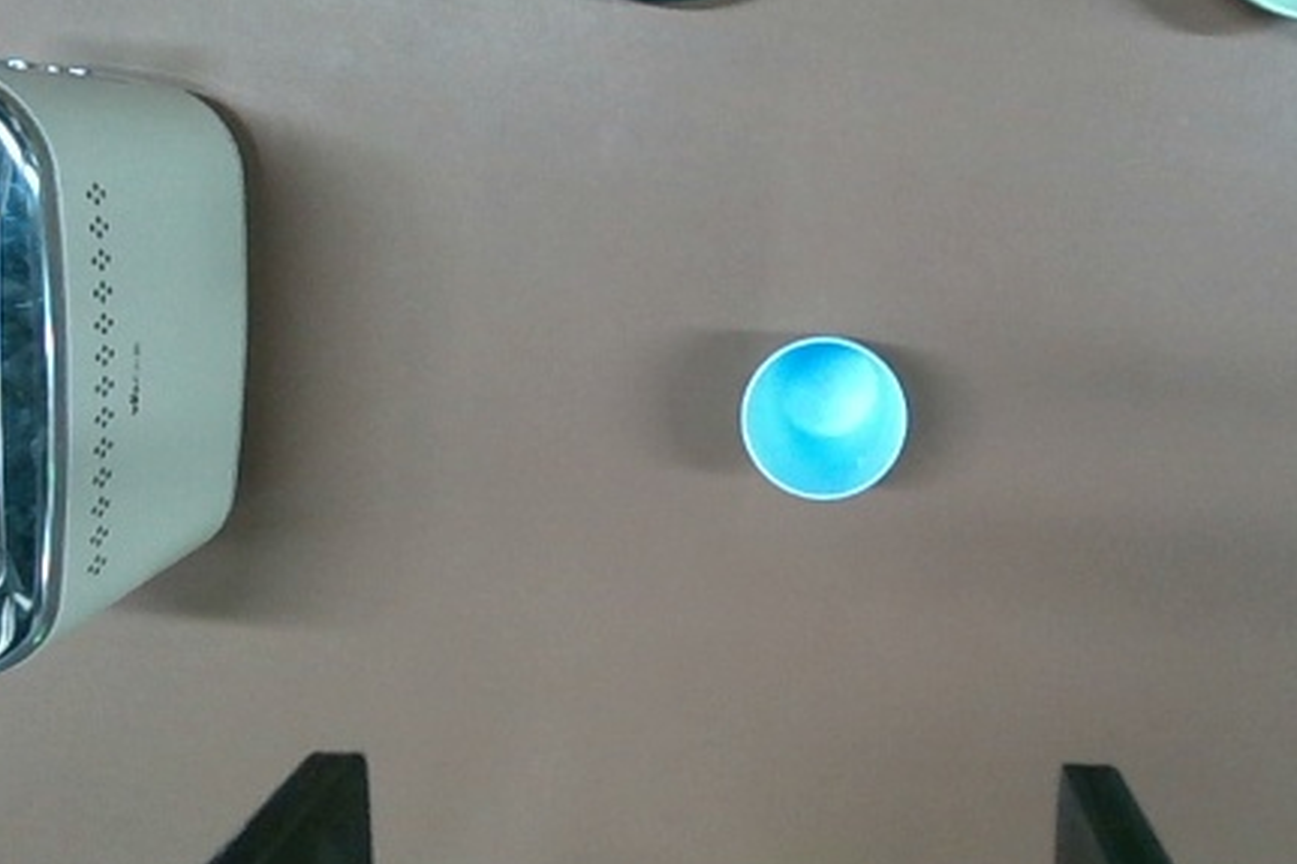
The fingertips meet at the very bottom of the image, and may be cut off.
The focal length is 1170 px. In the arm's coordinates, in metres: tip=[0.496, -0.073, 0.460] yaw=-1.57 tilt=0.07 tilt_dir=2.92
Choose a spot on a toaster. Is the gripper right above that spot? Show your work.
Toaster: pixel (28, 221)
Going straight down, the gripper lands at: (782, 372)
Error right in the image ≈ -0.282 m
Error up in the image ≈ 0.087 m
Image right, in the arm's axes = (cos(yaw), sin(yaw)) = (cos(-1.57), sin(-1.57)) = (0.001, -1.000)
Image up, in the arm's axes = (-sin(yaw), cos(yaw)) = (1.000, 0.001)
Move = error right × image right + error up × image up = -0.282 × (0.001, -1.000) + 0.087 × (1.000, 0.001) = (0.087, 0.282) m
Goal = tip + move = (0.496, -0.073) + (0.087, 0.282) = (0.583, 0.209) m
Length of the move = √(0.087² + 0.282²) = 0.295 m
Lined up (within 0.02 m)? 0.295 ≥ 0.02, so no
